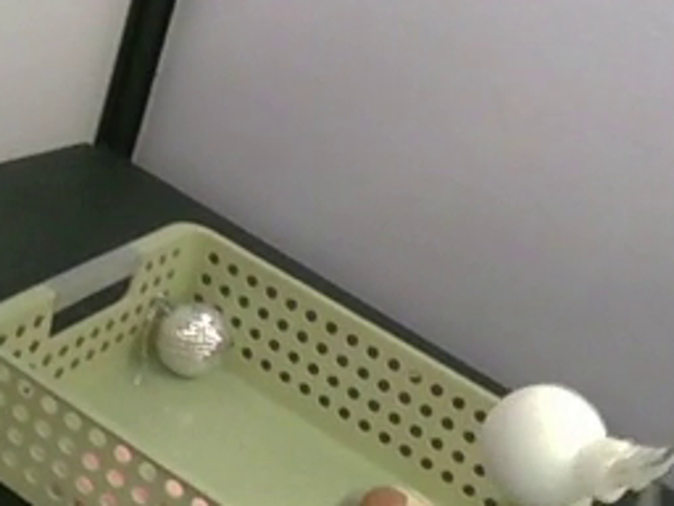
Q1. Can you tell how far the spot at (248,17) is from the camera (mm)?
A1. Approx. 887 millimetres

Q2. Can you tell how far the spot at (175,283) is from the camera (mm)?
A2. Approx. 659 millimetres

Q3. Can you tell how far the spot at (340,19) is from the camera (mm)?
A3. Approx. 847 millimetres

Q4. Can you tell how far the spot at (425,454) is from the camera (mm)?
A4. Approx. 630 millimetres

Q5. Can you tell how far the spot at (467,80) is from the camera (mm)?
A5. Approx. 811 millimetres

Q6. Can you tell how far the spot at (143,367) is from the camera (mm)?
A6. Approx. 644 millimetres

